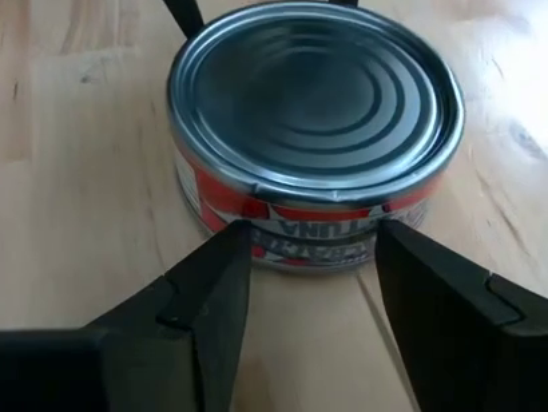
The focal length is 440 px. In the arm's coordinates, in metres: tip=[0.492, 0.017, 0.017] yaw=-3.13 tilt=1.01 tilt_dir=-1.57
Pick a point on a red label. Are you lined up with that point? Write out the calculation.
Red label: pixel (317, 232)
Spot straight below the gripper: (323, 242)
Error right in the picture: about -0.002 m
Error up in the picture: about -0.001 m
Picture right, in the arm's axes = (cos(yaw), sin(yaw)) = (cos(-3.13), sin(-3.13)) = (-1.000, -0.012)
Picture up, in the arm's axes = (-sin(yaw), cos(yaw)) = (0.012, -1.000)
Move = error right * picture right + error up * picture up = -0.002 * (-1.000, -0.012) + (-0.001) * (0.012, -1.000) = (0.002, 0.001) m
Target = tip + move = (0.492, 0.017) + (0.002, 0.001) = (0.494, 0.018) m
Distance to move = sqrt(0.002^2 + 0.001^2) = 0.002 m
Lined up (within 0.02 m)? 0.002 < 0.02, so yes
